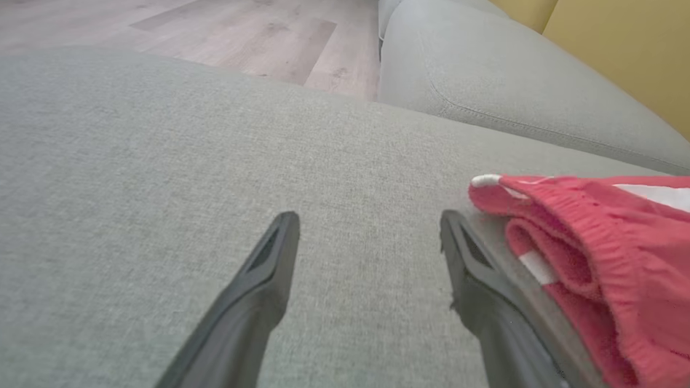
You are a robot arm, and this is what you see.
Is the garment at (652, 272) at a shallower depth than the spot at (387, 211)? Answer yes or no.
yes
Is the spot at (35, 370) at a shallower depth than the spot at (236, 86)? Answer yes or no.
yes
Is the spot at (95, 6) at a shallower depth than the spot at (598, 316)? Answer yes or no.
no
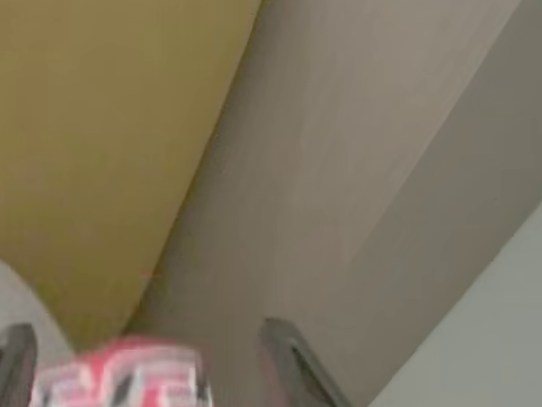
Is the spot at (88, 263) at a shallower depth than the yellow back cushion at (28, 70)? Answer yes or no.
no
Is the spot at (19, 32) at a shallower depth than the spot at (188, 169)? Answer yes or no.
yes
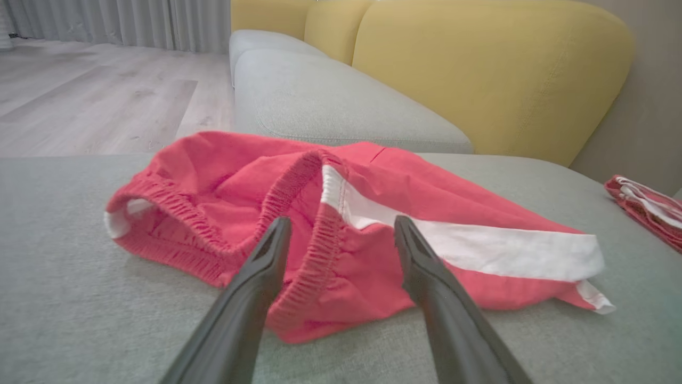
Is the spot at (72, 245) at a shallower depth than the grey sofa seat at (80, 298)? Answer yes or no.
no
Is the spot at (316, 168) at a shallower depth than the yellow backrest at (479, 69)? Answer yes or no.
yes
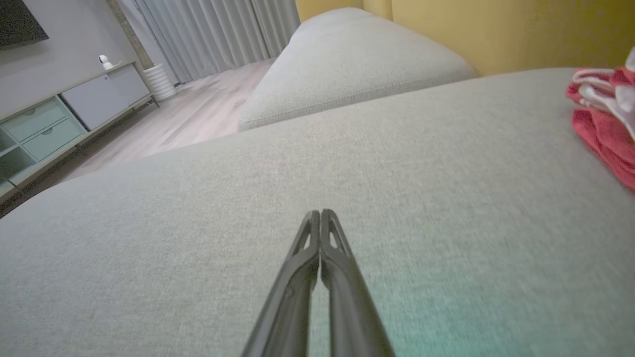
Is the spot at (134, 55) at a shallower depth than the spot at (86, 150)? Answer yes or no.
no
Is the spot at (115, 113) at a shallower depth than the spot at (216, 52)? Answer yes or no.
yes
